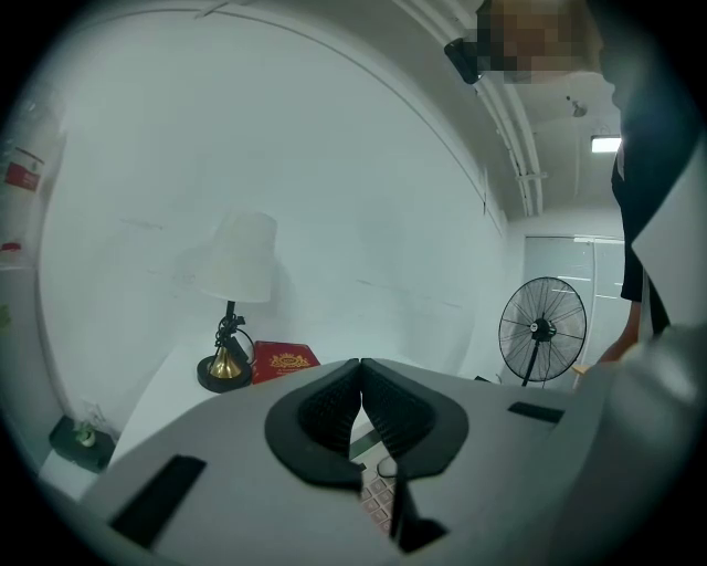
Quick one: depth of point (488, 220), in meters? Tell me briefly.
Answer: The camera sees point (488, 220) at a depth of 1.371 meters.
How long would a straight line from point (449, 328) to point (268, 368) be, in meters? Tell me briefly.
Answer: distance from point (449, 328) to point (268, 368) is roughly 1.112 meters
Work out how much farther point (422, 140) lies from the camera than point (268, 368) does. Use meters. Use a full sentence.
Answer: From the camera, point (422, 140) is more distant than point (268, 368) by 0.406 meters.
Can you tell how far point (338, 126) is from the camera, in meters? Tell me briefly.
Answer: The camera depth at point (338, 126) is 0.495 meters.
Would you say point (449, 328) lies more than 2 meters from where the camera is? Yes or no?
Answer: No.
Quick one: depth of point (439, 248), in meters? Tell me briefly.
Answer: The range from the camera to point (439, 248) is 0.883 meters.
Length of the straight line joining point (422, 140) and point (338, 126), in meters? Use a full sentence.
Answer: The segment joining point (422, 140) and point (338, 126) has a length of 0.559 meters.
